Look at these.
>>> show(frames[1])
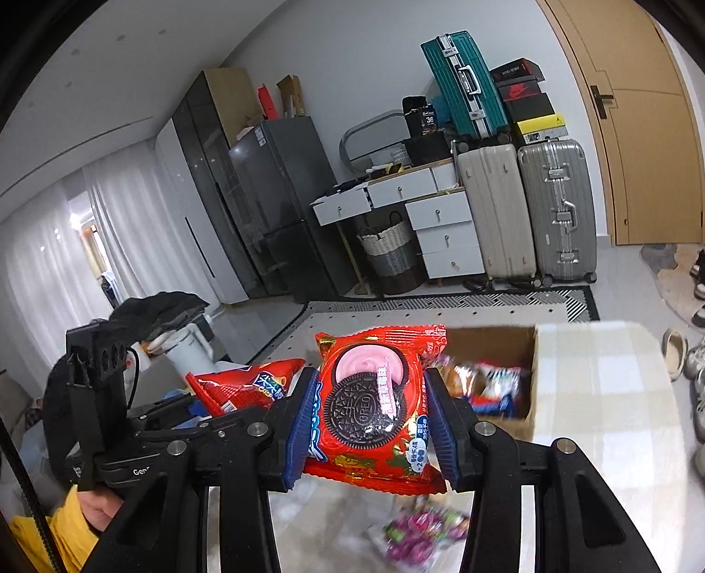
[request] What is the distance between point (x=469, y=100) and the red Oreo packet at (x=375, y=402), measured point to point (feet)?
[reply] 6.0 feet
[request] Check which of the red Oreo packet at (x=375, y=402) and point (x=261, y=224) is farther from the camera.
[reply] point (x=261, y=224)
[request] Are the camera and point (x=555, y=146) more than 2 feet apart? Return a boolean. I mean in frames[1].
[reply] true
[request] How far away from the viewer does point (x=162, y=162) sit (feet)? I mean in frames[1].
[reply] 10.4 feet
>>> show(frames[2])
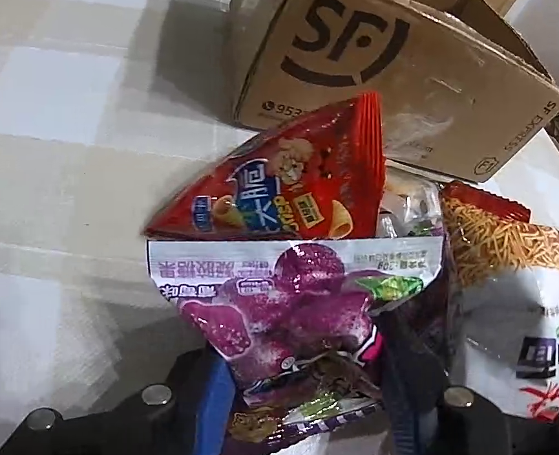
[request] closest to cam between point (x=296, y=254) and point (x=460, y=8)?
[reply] point (x=296, y=254)
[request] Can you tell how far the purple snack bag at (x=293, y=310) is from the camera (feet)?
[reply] 0.3 feet
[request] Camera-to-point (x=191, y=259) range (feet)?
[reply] 0.3 feet
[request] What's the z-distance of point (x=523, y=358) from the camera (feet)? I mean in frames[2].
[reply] 0.3 feet
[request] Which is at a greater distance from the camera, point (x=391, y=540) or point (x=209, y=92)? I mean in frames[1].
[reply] point (x=209, y=92)
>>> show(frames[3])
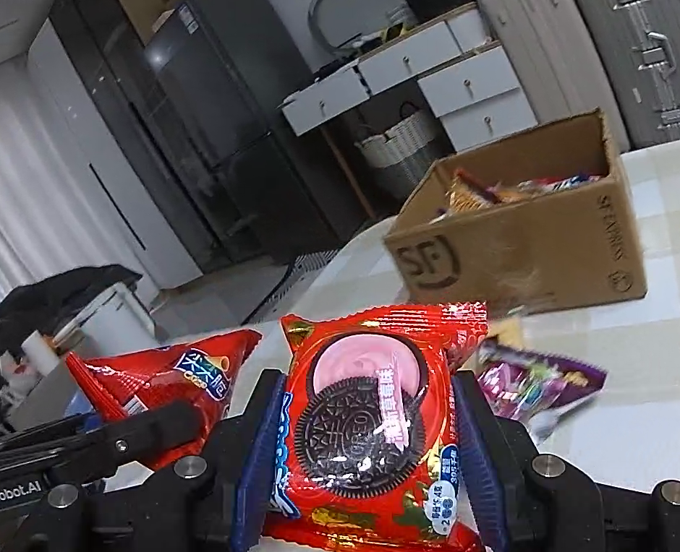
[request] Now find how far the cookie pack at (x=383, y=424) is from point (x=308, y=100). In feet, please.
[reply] 7.4 feet
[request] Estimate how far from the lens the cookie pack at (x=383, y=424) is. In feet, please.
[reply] 0.3 feet
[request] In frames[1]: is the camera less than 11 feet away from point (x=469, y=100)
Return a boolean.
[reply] true
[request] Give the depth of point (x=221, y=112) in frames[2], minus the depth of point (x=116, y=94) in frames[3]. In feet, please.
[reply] -8.5 feet
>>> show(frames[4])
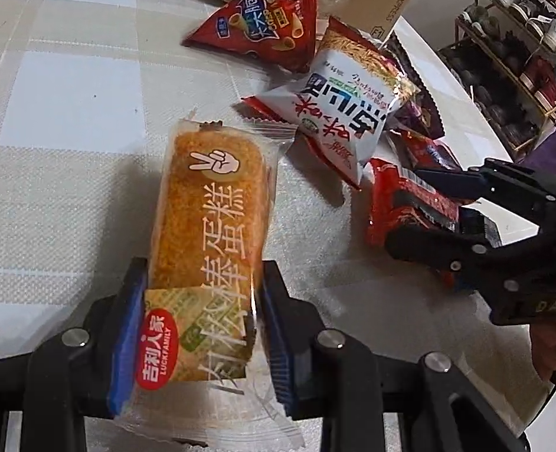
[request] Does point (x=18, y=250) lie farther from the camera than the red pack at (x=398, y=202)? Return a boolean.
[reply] false
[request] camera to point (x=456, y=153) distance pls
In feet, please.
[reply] 1.3 feet
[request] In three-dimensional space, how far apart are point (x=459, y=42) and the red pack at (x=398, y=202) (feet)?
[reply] 7.8 feet
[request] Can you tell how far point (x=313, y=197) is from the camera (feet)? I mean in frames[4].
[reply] 0.8 feet
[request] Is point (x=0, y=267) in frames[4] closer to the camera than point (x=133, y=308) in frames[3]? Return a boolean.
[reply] true
